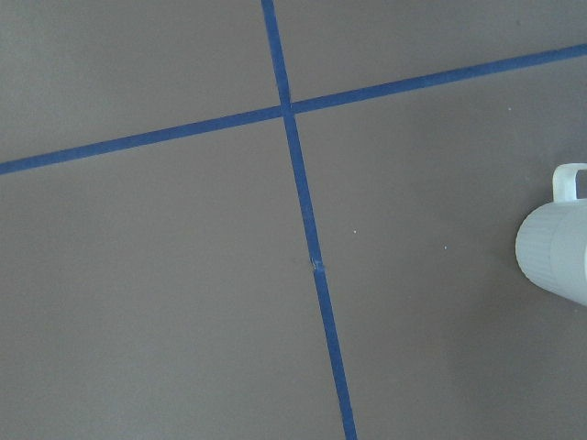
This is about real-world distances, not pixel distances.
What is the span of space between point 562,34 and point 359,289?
28.0cm

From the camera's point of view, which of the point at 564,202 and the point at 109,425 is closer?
the point at 564,202

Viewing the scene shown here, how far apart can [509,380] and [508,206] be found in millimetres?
154

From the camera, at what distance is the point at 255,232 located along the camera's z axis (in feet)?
1.223

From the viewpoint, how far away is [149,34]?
0.367m

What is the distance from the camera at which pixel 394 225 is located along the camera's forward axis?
1.219 ft

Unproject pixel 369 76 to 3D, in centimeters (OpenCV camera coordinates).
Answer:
(6.5, -12.6, 36.7)

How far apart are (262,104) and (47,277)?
24.3cm

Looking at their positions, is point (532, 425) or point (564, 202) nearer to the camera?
point (564, 202)

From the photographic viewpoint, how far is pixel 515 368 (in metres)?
0.375

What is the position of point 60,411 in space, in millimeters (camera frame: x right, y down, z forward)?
(-208, 169, 379)

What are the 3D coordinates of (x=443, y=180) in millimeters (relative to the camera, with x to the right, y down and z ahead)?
(130, -37, 370)

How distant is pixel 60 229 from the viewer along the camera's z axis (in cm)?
37.4

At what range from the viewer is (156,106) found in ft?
1.213

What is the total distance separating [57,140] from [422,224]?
0.326 meters

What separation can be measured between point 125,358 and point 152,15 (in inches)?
11.84

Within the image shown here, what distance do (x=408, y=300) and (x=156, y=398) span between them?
23.9 cm

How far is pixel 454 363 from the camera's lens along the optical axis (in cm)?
37.5

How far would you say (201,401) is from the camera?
378mm

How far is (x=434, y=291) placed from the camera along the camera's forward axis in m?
0.373
